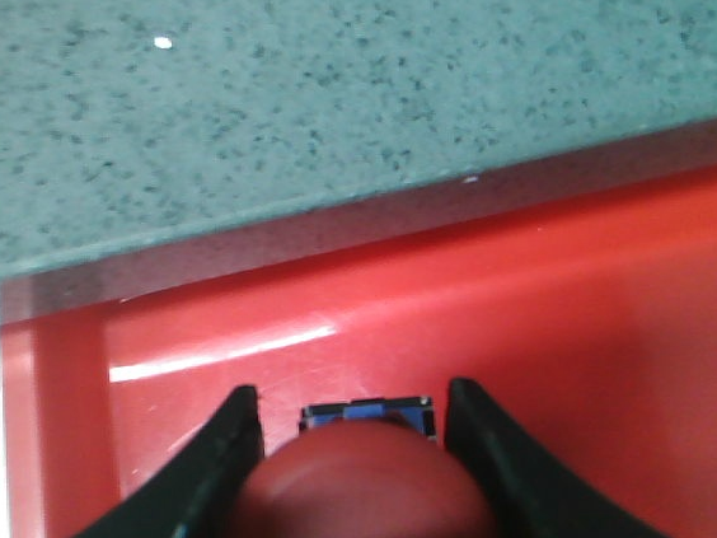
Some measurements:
Q1. Which object has the greater depth, the point at (205, 165) or the red button at (362, 497)?
A1. I think the point at (205, 165).

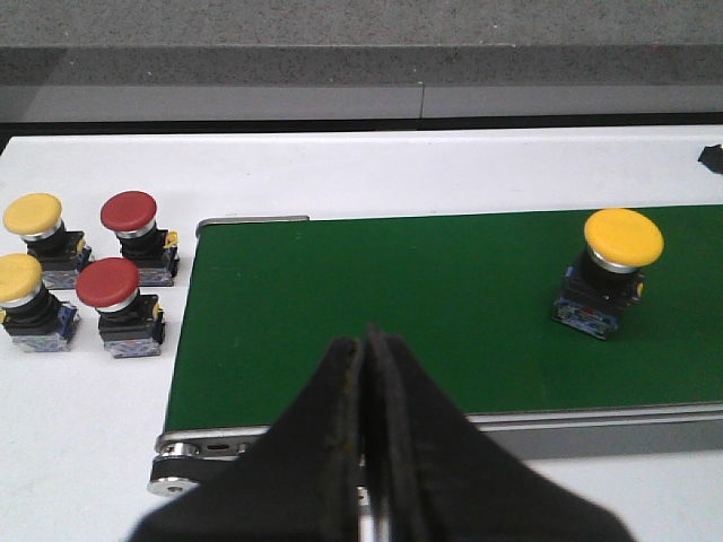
Q2. Which object has the greater depth, the white table at (452, 169) or the point at (299, 234)?
A2. I think the white table at (452, 169).

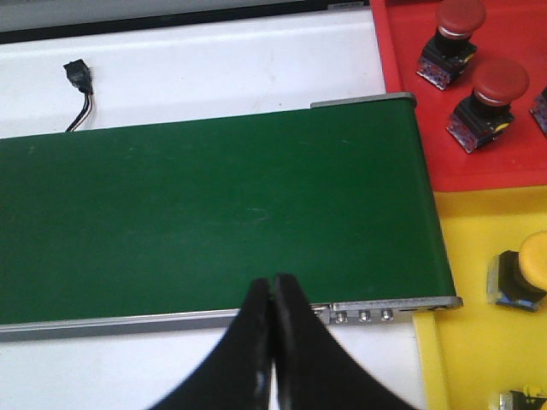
Q3. Which object has the greater depth, the yellow tray at (487, 291) or the yellow button at (534, 260)?
A3. I think the yellow tray.

